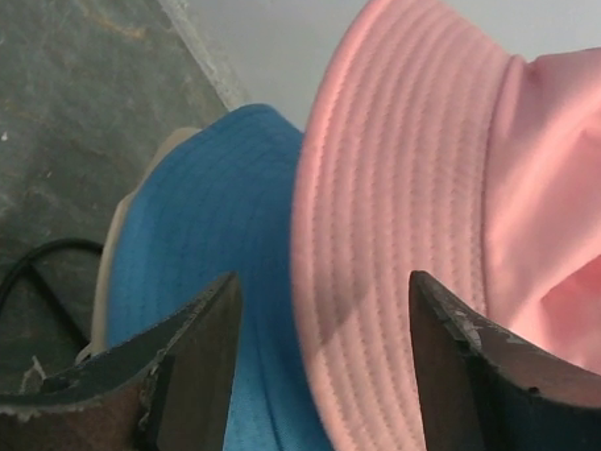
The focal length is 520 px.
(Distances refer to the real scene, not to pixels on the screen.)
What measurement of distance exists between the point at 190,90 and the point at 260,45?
9.3 centimetres

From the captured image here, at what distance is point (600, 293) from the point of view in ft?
0.673

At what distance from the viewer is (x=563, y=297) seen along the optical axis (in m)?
0.205

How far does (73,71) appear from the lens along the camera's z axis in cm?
36.1

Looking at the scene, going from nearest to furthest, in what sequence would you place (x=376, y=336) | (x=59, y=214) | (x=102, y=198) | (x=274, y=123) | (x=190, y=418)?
(x=190, y=418) → (x=376, y=336) → (x=274, y=123) → (x=59, y=214) → (x=102, y=198)

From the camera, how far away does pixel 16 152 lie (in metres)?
0.298

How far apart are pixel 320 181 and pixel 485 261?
6.3 centimetres

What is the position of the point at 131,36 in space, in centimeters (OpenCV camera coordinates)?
(-14.4, -16.1, 44.3)

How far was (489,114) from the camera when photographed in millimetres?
186

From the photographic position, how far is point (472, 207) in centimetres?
17.6

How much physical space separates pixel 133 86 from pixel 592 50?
34.6cm

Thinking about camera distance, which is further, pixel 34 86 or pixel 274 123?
pixel 34 86

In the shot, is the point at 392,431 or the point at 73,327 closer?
the point at 392,431

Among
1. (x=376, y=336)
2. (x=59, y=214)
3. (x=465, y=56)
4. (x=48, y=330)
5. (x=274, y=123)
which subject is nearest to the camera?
(x=376, y=336)

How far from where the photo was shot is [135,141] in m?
0.411

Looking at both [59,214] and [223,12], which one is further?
[223,12]

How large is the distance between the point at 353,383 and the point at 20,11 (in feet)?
1.020

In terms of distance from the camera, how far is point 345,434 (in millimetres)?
171

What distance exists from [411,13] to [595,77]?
0.249ft

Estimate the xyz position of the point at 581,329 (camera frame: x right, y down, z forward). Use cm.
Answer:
(11.4, 4.2, 20.2)

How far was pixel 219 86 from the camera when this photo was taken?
1.909ft

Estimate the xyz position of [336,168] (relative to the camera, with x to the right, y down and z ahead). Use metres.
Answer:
(0.012, -0.019, 0.173)

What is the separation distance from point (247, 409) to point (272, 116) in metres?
0.153
